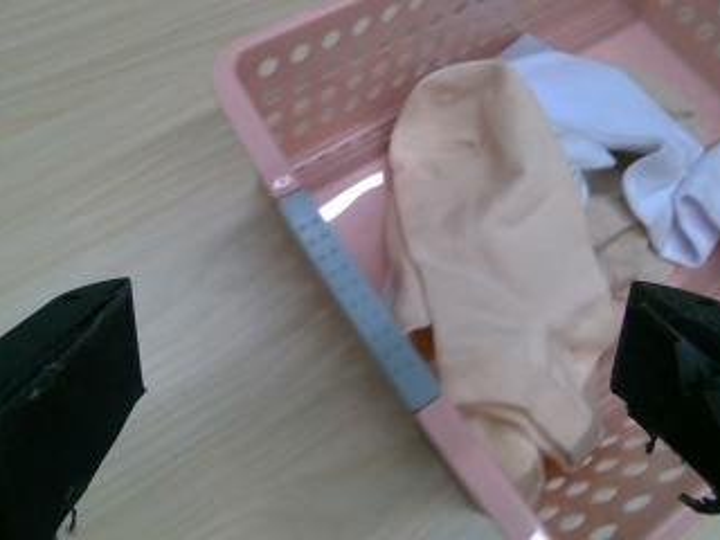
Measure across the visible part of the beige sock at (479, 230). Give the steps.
Actual size ~ 17.9 cm
Edges: (430, 78), (554, 459)
Size in the image = sqrt((554 - 430)**2 + (459 - 78)**2) = 401 px
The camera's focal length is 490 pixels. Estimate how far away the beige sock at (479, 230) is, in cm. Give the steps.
Distance = focal length * actual size / size in the image = 490 * 17.9 / 401 = 21.9 cm
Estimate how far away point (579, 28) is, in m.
0.301
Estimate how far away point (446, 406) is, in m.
0.141
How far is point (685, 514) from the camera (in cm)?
13.6
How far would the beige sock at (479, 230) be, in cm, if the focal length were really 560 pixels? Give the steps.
Distance = focal length * actual size / size in the image = 560 * 17.9 / 401 = 25.0 cm
